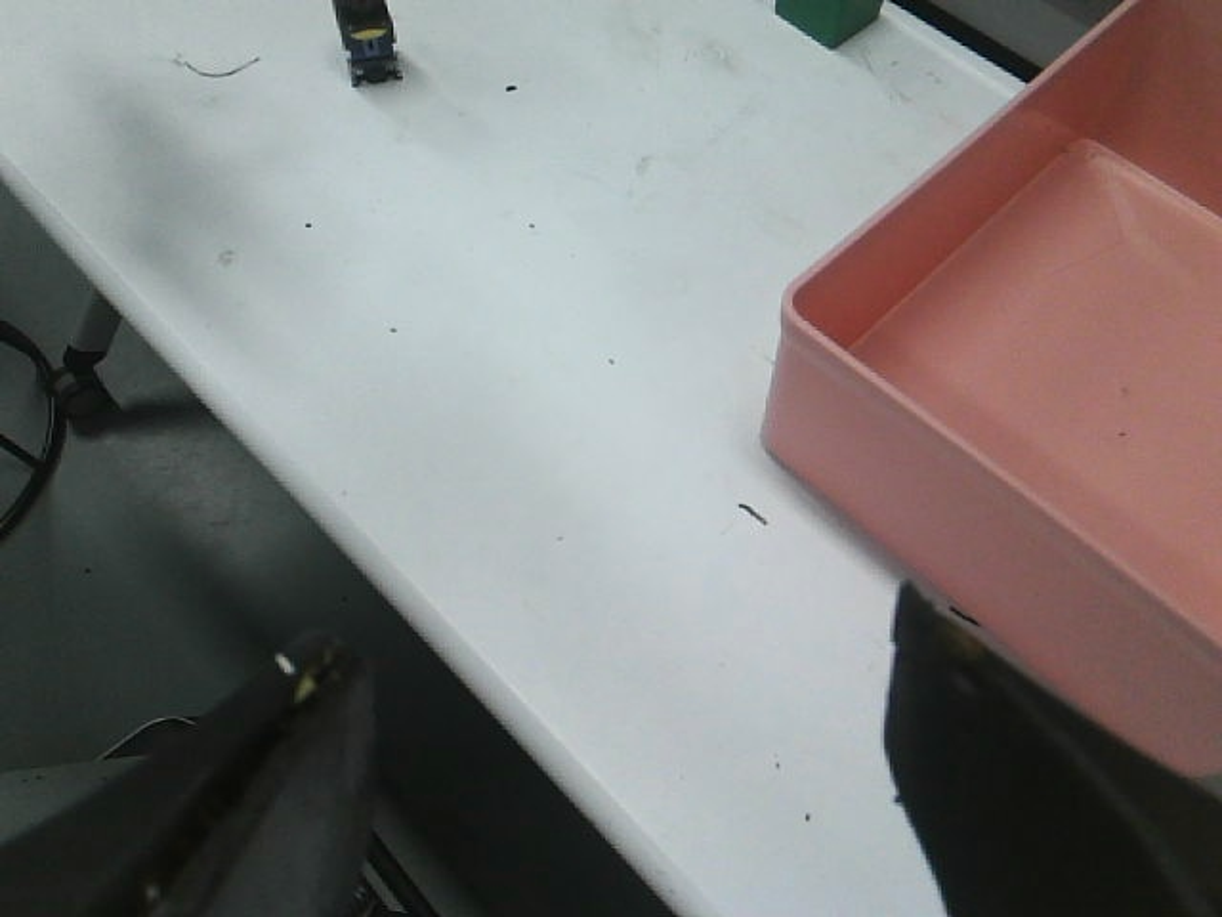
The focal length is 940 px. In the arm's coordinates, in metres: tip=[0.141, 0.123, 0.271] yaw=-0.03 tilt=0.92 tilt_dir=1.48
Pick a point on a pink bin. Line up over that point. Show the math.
Pink bin: pixel (999, 377)
Going straight down, the gripper lands at: (574, 915)
Error right in the picture ≈ 0.203 m
Error up in the picture ≈ 0.231 m
Picture right, in the arm's axes = (cos(yaw), sin(yaw)) = (cos(-0.03), sin(-0.03)) = (1.000, -0.030)
Picture up, in the arm's axes = (-sin(yaw), cos(yaw)) = (0.030, 1.000)
Move = error right · picture right + error up · picture up = 0.203 · (1.000, -0.030) + 0.231 · (0.030, 1.000) = (0.210, 0.225) m
Goal = tip + move = (0.141, 0.123) + (0.210, 0.225) = (0.351, 0.348) m
Distance to move = √(0.210² + 0.225²) = 0.308 m
Lined up before moving (within 0.02 m)? 0.308 ≥ 0.02, so no
